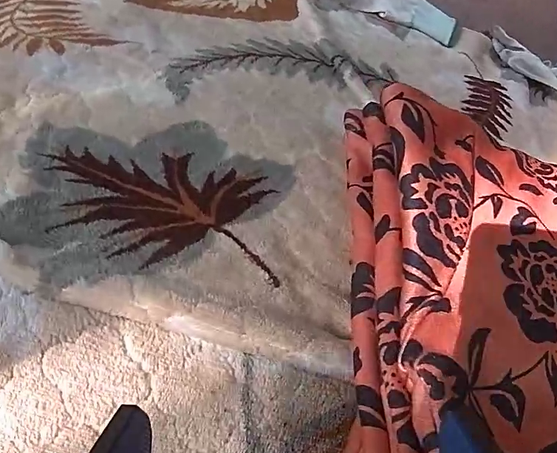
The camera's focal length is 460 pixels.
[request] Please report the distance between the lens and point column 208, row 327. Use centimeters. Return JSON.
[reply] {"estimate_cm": 17.2}
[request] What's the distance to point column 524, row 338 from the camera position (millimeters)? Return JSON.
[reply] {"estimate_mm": 169}
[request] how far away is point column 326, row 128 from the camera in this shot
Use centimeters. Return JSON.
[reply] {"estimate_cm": 30.4}
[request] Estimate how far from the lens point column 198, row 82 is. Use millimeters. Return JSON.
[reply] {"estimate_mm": 301}
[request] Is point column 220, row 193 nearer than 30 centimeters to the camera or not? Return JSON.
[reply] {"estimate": true}
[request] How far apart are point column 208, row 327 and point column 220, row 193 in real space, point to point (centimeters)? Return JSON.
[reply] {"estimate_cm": 8.8}
